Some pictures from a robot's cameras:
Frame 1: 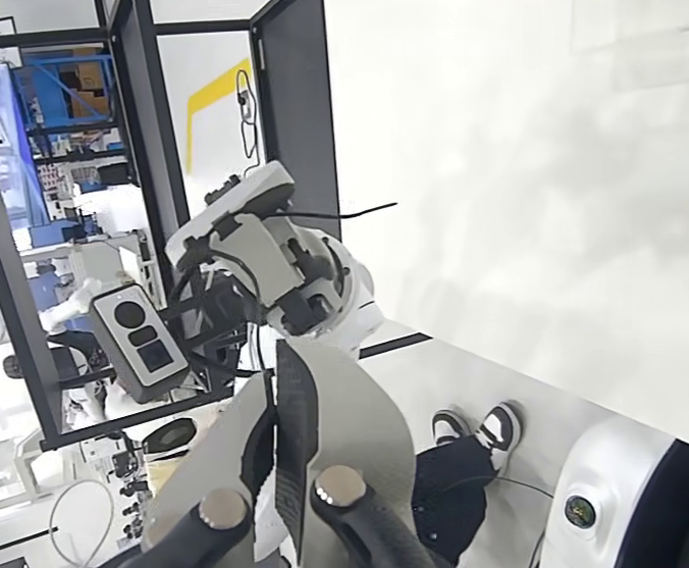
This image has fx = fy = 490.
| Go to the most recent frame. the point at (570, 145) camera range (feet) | 1.3 |
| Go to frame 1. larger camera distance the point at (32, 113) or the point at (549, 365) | point at (32, 113) |
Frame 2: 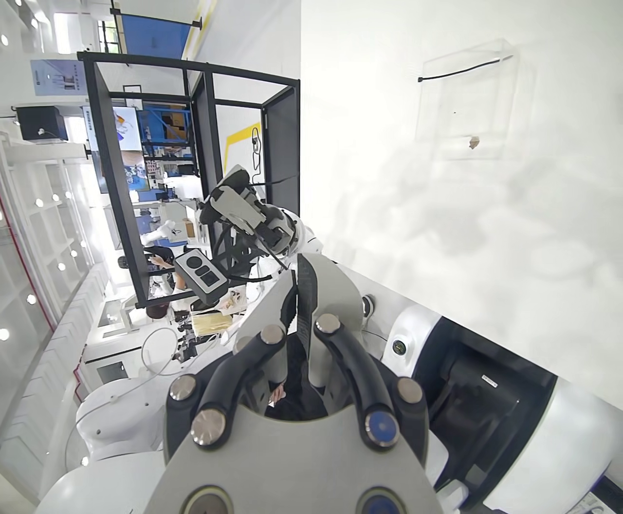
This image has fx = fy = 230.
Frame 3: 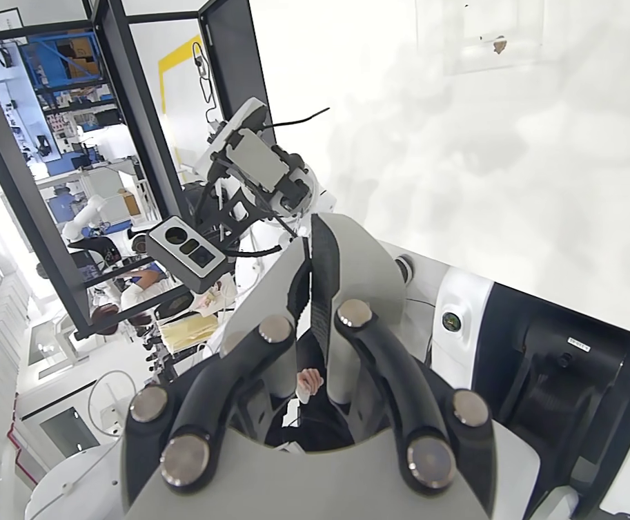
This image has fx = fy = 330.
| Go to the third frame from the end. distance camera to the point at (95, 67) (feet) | 12.1 |
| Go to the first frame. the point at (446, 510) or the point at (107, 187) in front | point at (446, 510) |
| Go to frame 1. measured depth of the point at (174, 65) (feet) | 10.3 |
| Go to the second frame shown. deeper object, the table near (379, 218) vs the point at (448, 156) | table near (379, 218) |
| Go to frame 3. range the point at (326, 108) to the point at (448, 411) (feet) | 1.5 |
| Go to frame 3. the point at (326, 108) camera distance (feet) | 1.5 |
